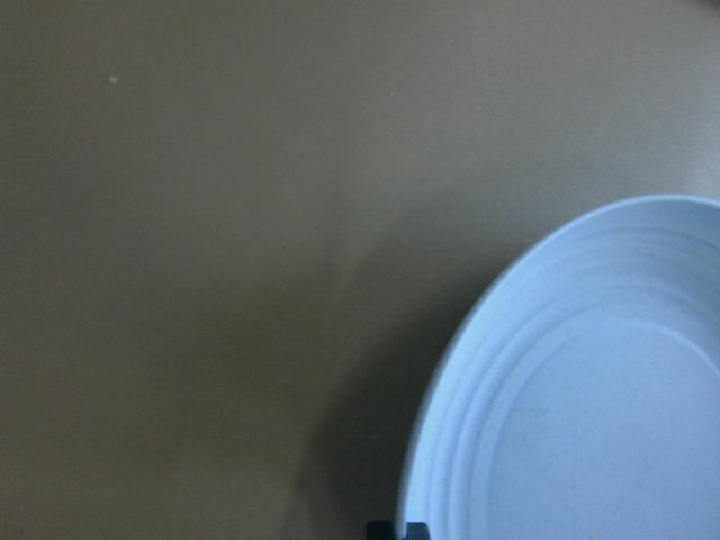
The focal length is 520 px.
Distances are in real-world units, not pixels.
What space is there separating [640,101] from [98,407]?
248 mm

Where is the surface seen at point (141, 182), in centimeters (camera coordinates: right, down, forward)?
(-7.4, -3.0, 17.5)

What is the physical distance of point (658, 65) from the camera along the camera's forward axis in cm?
23.5

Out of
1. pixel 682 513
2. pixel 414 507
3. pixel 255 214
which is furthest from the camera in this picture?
pixel 682 513

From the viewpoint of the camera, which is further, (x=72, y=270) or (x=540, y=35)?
(x=540, y=35)

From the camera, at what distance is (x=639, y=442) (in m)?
0.20

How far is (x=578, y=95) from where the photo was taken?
0.730 ft

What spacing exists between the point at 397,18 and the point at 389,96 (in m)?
0.03

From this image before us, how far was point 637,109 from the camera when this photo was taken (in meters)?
0.23

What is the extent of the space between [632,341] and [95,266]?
20.1 cm

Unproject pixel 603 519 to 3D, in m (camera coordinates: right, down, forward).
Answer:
(0.091, 0.092, 0.195)

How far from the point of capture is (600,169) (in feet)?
0.73

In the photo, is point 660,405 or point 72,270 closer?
point 72,270

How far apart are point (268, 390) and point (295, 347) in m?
0.02

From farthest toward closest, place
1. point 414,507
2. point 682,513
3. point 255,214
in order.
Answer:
point 682,513
point 255,214
point 414,507

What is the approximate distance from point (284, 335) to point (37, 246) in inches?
3.29

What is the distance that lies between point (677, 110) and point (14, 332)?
0.28 meters

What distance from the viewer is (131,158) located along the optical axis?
175 millimetres

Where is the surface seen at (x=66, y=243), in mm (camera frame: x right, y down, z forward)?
(-95, -10, 168)

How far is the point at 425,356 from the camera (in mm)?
199

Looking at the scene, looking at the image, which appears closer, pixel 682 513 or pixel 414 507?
pixel 414 507

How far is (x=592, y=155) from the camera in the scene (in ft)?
0.73

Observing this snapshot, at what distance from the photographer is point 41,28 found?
0.17m
